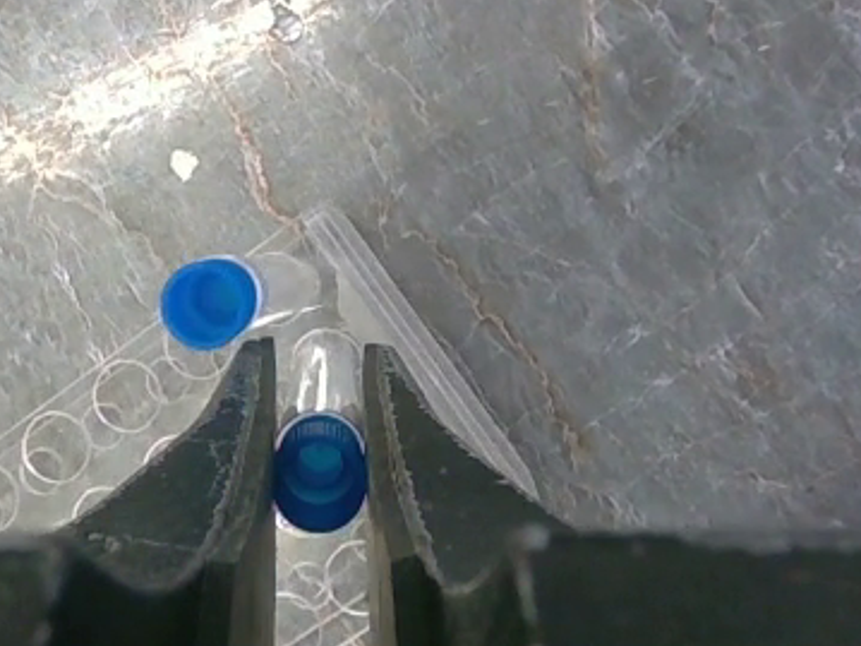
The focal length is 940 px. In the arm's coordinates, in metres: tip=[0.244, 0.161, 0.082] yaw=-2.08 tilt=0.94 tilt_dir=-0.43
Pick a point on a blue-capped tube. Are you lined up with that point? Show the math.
Blue-capped tube: at (320, 469)
Going straight down, the gripper lands at: (359, 351)
Gap right in the picture ≈ 0.003 m
Gap up in the picture ≈ -0.010 m
Picture right, in the arm's axes = (cos(yaw), sin(yaw)) = (cos(-2.08), sin(-2.08)) = (-0.487, -0.873)
Picture up, in the arm's axes = (-sin(yaw), cos(yaw)) = (0.873, -0.487)
Move = gap right · picture right + gap up · picture up = 0.003 · (-0.487, -0.873) + (-0.010) · (0.873, -0.487) = (-0.010, 0.002) m
Goal = tip + move = (0.244, 0.161) + (-0.010, 0.002) = (0.234, 0.163) m
Distance to move = √((-0.010)² + 0.002²) = 0.010 m
Lined up (within 0.02 m)? 0.010 < 0.02, so yes
